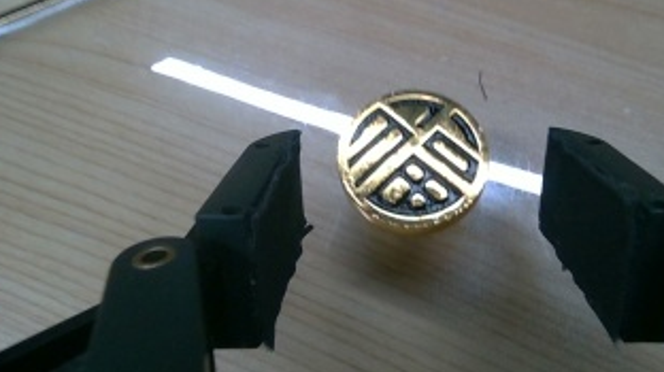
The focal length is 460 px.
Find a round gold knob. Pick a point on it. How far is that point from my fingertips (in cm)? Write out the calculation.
Where the fingertips would meet: at (420, 165), depth ~ 11.2 cm
Round gold knob: at (411, 145), depth ~ 11.2 cm
Forward = object depth - fingertip depth = 11.2 - 11.2 = 0.0 cm
Right of the fingertips ~ -0.2 cm
Down from the fingertips ~ -0.5 cm
Total distance = sqrt(forward**2 + right**2 + down**2) = sqrt(0.0**2 + (-0.2)**2 + (-0.5)**2) = 0.5 cm
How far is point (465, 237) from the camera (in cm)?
12.2
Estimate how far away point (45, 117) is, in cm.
14.4
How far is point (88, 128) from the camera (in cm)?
14.1
